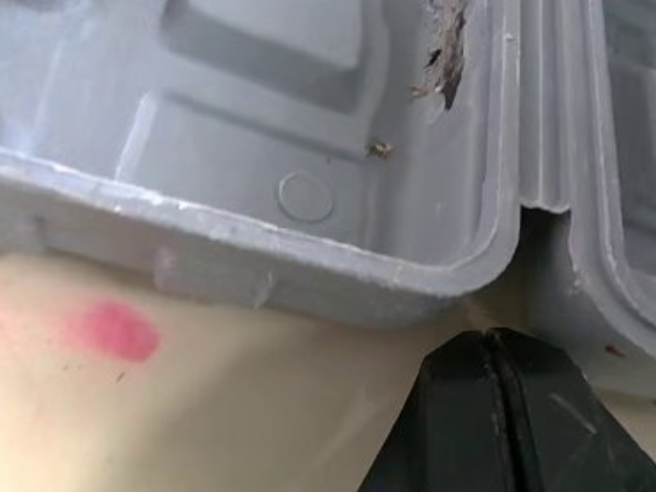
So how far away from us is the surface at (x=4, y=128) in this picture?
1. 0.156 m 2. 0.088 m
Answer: 2
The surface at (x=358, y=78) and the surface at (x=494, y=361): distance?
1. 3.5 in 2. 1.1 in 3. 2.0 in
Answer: 3
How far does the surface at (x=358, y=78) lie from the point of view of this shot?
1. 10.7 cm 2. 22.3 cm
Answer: 1
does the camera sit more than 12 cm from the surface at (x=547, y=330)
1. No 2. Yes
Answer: 1
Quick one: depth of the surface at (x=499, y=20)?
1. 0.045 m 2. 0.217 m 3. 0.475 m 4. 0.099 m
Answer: 4
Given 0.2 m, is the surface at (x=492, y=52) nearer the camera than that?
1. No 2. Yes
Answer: 2
